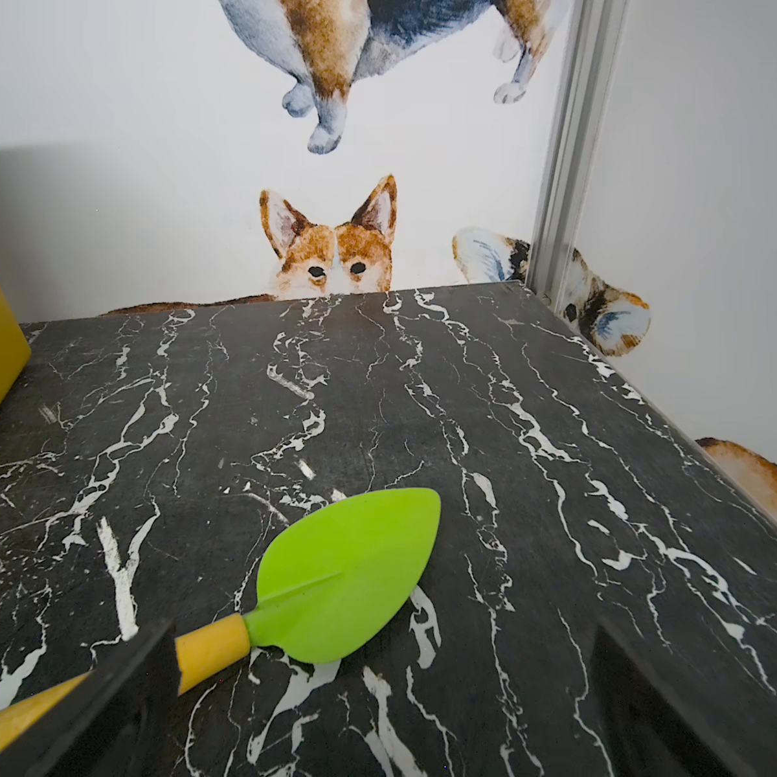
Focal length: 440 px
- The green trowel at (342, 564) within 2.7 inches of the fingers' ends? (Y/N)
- N
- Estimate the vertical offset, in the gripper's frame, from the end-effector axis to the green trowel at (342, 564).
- down: 3.2 inches
